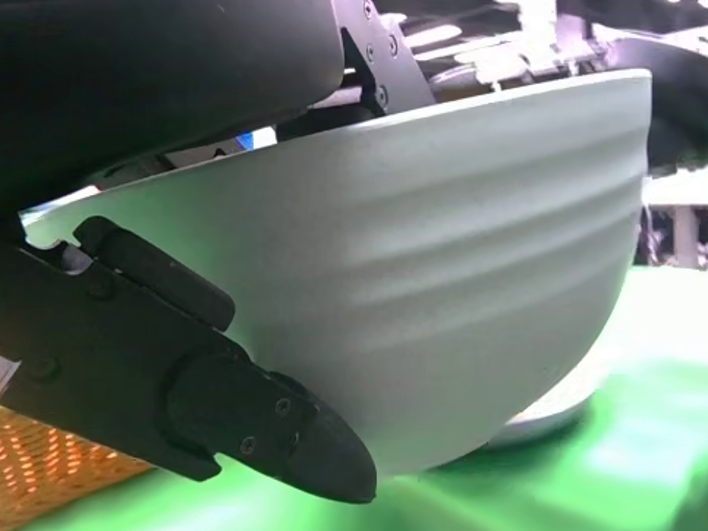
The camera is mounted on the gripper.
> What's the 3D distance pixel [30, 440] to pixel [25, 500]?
0.035 metres or so.
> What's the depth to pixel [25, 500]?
Approximately 0.274 metres.
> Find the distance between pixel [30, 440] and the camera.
The depth is 0.263 metres.
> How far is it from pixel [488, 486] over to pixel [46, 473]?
Estimated: 0.211 metres.
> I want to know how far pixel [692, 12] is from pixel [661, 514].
Close to 5.875 metres.
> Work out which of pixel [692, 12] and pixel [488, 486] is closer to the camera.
It's pixel [488, 486].
